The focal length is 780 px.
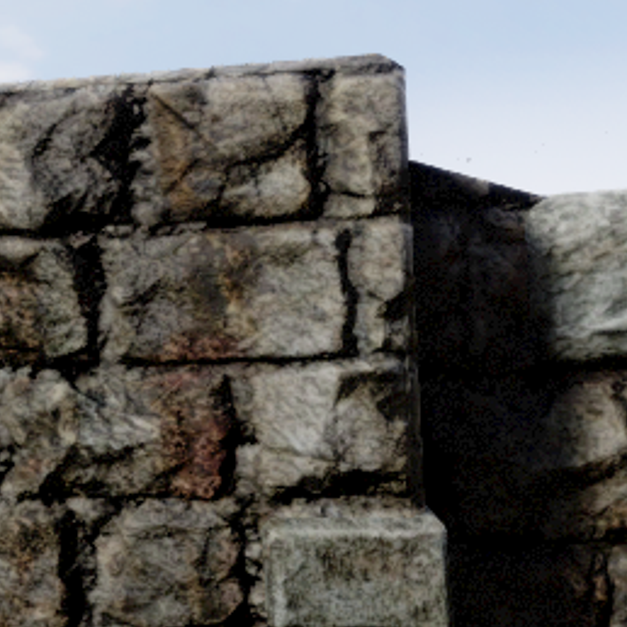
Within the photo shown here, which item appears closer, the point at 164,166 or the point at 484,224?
the point at 164,166

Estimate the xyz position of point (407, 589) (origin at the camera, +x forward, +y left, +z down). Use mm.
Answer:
(1777, -214, 646)

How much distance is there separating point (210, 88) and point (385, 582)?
1.22m

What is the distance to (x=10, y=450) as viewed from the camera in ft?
5.98

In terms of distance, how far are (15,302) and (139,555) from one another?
688 mm

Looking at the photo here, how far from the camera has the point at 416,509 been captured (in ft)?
6.00

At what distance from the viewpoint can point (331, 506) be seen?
5.95 feet

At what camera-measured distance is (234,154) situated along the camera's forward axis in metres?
1.86

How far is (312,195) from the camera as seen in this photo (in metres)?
1.86

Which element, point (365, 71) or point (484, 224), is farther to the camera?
point (484, 224)

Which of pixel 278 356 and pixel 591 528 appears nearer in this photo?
pixel 278 356

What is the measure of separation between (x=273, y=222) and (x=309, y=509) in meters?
0.68

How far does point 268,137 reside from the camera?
187 centimetres

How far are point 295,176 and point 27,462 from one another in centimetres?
94

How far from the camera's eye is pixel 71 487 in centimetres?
182

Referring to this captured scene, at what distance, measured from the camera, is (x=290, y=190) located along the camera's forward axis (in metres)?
1.86

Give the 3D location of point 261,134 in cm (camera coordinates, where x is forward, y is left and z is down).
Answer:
(187, 13, -40)

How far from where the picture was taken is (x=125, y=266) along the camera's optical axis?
185 centimetres

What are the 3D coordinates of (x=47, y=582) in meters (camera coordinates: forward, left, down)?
(1.80, 0.66, 0.67)

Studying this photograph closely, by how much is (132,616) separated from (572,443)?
1280 millimetres

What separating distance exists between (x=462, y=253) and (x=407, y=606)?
0.98 meters
